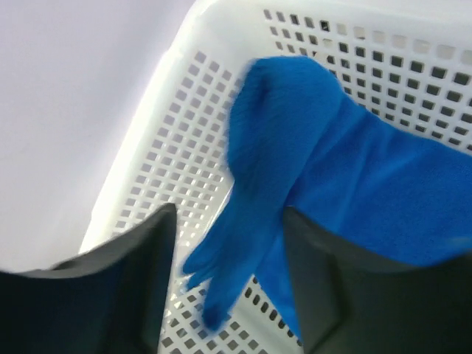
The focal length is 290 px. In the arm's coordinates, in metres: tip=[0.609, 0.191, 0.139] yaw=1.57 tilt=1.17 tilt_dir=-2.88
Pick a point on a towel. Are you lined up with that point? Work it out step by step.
Towel: at (387, 188)
Where the gripper would land, going straight down: (231, 214)
Offset right in the image ~ 0.070 m
Offset up in the image ~ 0.021 m
Image right, in the arm's axes = (cos(yaw), sin(yaw)) = (cos(1.57), sin(1.57)) = (0.001, 1.000)
Image up, in the arm's axes = (-sin(yaw), cos(yaw)) = (-1.000, 0.001)
Move = offset right * image right + offset up * image up = 0.070 * (0.001, 1.000) + 0.021 * (-1.000, 0.001) = (-0.021, 0.070) m
Goal = tip + move = (0.609, 0.191) + (-0.021, 0.070) = (0.588, 0.261) m
Length of the move = sqrt((-0.021)**2 + 0.070**2) = 0.073 m
Lined up (within 0.02 m)? 0.073 >= 0.02, so no
